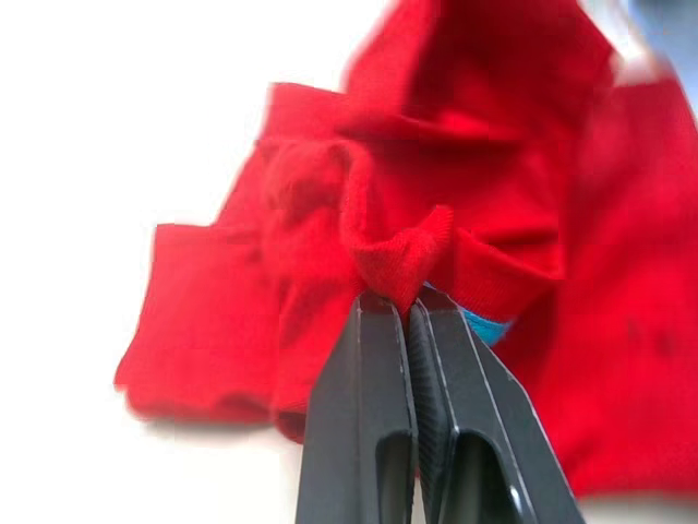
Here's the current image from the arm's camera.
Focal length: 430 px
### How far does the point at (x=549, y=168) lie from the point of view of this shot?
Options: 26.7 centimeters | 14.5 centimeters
14.5 centimeters

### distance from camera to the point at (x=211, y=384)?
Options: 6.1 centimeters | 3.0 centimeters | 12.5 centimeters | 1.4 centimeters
12.5 centimeters

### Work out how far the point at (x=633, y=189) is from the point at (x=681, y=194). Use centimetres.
1.5 centimeters.

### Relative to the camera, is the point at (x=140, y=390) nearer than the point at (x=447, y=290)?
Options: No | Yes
No

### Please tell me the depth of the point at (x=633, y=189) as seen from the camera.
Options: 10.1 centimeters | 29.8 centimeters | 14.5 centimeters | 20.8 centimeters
14.5 centimeters

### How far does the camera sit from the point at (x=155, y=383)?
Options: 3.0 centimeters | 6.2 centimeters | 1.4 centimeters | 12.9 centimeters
12.9 centimeters

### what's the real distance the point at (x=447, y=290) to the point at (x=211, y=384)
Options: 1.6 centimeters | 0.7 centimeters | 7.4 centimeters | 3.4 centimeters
7.4 centimeters

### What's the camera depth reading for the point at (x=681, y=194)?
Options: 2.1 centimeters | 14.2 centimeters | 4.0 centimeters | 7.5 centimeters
14.2 centimeters

